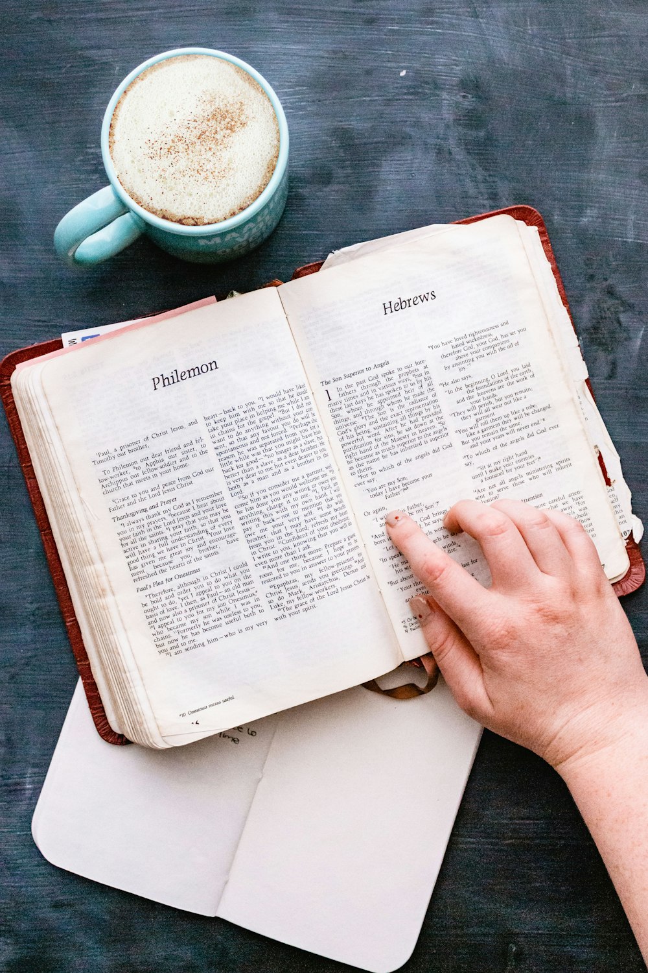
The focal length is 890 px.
3D distance between the yellowed page near (211, 519) and the coffee mug near (177, 239)	14.2 centimetres
estimated depth of the coffee mug near (177, 239)	41.6 centimetres
pixel (605, 54) ↔ the mug handle near (96, 229) distance	29.7 centimetres
camera proximity pixel (605, 54) vs the mug handle near (96, 229)	the mug handle near (96, 229)
the yellowed page near (211, 519) camera range	46.4 centimetres
